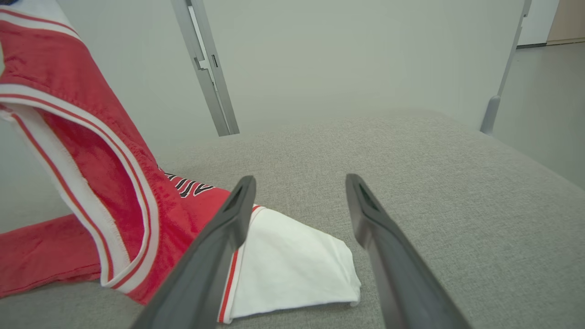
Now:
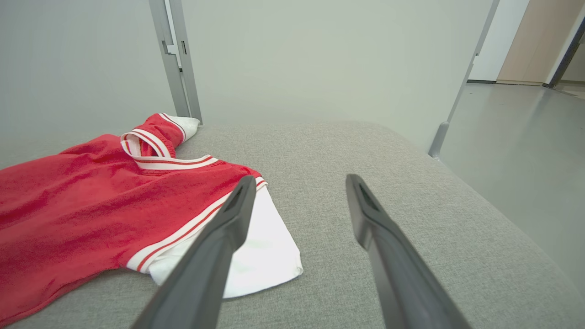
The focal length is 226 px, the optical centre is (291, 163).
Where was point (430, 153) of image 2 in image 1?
[483, 131]
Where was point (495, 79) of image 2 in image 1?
[545, 41]
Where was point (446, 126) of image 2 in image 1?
[497, 100]
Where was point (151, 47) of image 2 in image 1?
[185, 66]
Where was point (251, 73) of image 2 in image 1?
[280, 75]
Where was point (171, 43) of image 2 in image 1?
[202, 58]
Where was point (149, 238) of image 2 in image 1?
hidden
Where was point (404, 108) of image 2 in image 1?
[447, 86]
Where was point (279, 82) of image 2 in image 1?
[308, 80]
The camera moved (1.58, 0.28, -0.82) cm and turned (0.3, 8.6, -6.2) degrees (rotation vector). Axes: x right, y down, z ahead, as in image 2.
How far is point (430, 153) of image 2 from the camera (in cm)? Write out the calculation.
Same point in image 1: (483, 131)
Lens distortion: small
Corrected for the turn = (483, 131) rotated by (-0.3, -8.6, 6.2) degrees = (433, 152)
Parallax in x = 433 - 430 = 3 px, too small to triangulate
Estimated depth ~ 99.2 cm
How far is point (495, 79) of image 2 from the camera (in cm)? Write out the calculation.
Same point in image 1: (545, 41)
Lens distortion: too large to triangulate
Estimated depth ~ 327.0 cm
